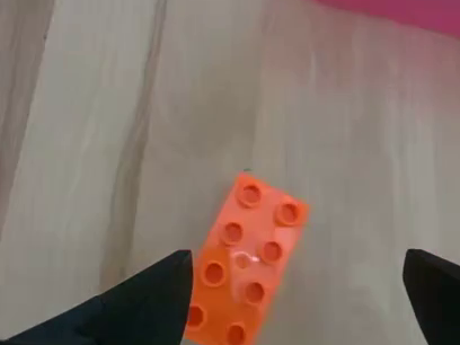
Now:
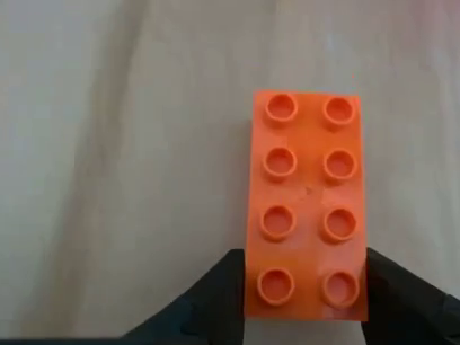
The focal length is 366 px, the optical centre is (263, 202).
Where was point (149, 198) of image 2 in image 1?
hidden
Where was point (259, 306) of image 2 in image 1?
moved
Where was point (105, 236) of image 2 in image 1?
out of view
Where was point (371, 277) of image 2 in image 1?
on the gripper
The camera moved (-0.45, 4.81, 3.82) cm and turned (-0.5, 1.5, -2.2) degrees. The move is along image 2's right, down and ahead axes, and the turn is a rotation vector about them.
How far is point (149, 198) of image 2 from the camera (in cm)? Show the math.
In image 1: hidden, so can't triangulate
Depth by eye ≈ 10.4 cm
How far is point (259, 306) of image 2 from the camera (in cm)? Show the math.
In image 1: it moved, so can't triangulate
Depth by eye ≈ 8.3 cm
